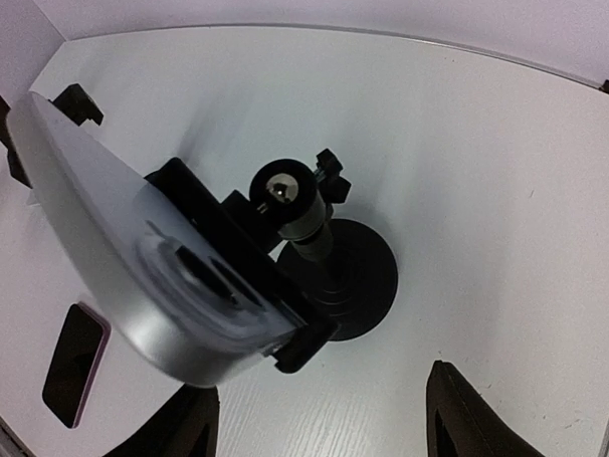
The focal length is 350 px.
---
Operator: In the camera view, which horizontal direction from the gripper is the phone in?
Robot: left
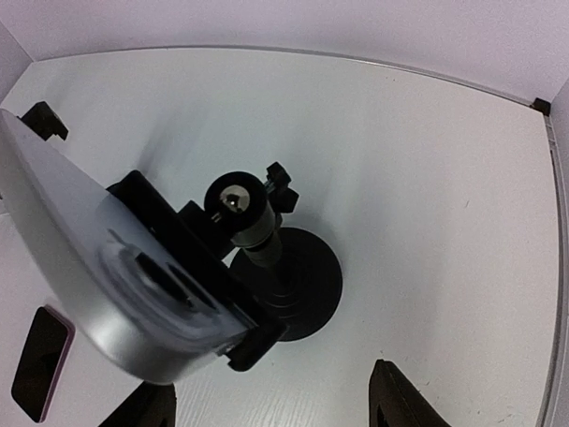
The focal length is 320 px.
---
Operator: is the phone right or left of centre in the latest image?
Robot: left
